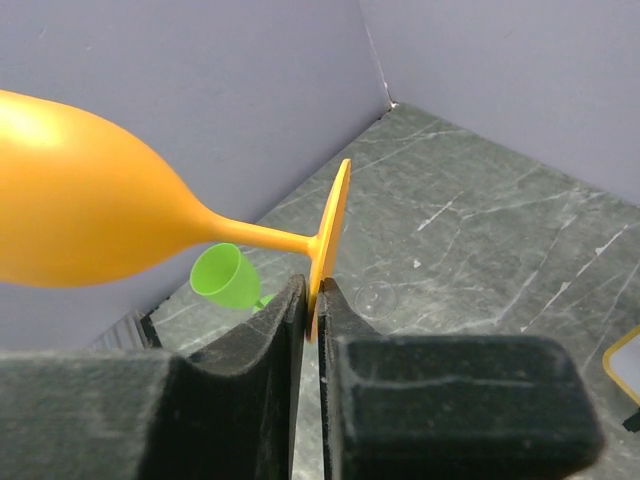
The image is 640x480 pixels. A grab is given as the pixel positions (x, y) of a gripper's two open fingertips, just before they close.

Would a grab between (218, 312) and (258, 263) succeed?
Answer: Yes

